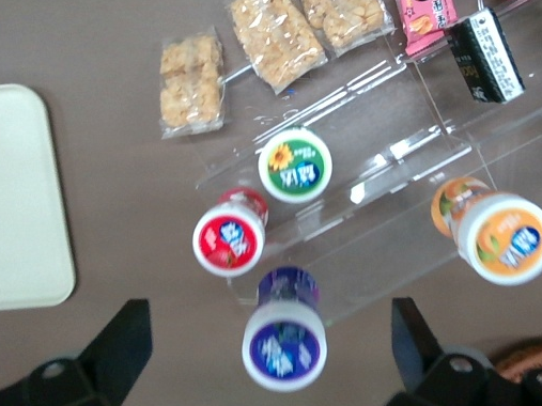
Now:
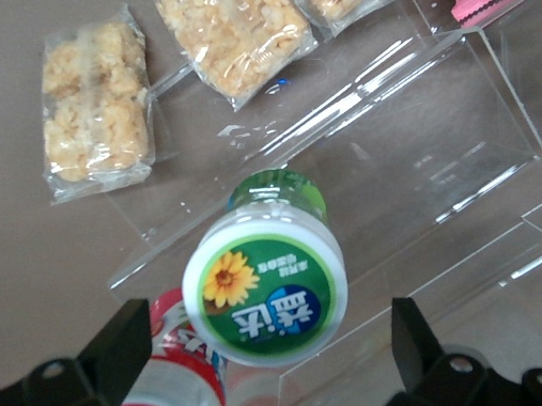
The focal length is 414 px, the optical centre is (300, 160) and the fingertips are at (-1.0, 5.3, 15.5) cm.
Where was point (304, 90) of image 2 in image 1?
[316, 87]
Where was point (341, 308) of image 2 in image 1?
[327, 177]
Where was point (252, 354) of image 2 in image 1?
[286, 193]
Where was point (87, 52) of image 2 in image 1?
[189, 52]
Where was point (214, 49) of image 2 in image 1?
[266, 57]
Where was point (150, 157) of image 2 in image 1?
[222, 117]
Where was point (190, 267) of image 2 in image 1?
[263, 150]
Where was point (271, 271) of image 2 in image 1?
[299, 154]
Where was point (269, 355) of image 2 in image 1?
[294, 195]
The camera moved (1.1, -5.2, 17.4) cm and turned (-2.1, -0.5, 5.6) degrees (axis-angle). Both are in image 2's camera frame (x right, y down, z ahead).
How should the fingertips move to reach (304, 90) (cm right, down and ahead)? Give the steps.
Match in image 1: (316, 87)
Lens distortion: small, but the parallax is too slight for a reliable depth
Depth by eye ≈ 29.1 cm
Right of the camera = (x - centre x) * depth / focal length = (304 - 300) * 29.1 / 414 = 0.3 cm
Down from the camera = (y - centre y) * depth / focal length = (90 - 160) * 29.1 / 414 = -4.9 cm
Offset = (right, down, depth) - fingertips = (0.3, -4.9, 29.1) - (-1.0, 5.3, 15.5) = (1.3, -10.2, 13.6) cm
If I closed now, would that point be between the fingertips? no
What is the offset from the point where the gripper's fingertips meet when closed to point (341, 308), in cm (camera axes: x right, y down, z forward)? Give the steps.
Match in image 1: (327, 177)
Lens distortion: small
Without the rotation = (327, 177) rotated by (2.1, 0.5, -5.6) degrees = (331, 159)
Disparity in y = 159 - 308 = -149 px
Pixels from centre = 159 - 160 = -1 px
Depth = (focal length * move down - pixels from centre * move ahead) / disparity = (414 * (-5.2) - (-1) * 17.4) / (-149) = (-2152.8 - (-17.4)) / (-149) = -2135.4 / (-149) = 14.3 cm
Right of the camera = (x - centre x) * depth / focal length = (341 - 300) * 14.3 / 414 = 1.4 cm
Down from the camera = (y - centre y) * depth / focal length = (308 - 160) * 14.3 / 414 = 5.1 cm
Offset = (right, down, depth) - fingertips = (1.4, 5.1, 14.3) - (-1.0, 5.3, 15.5) = (2.4, -0.2, -1.2) cm
If I closed now, would that point be between the fingertips? maybe
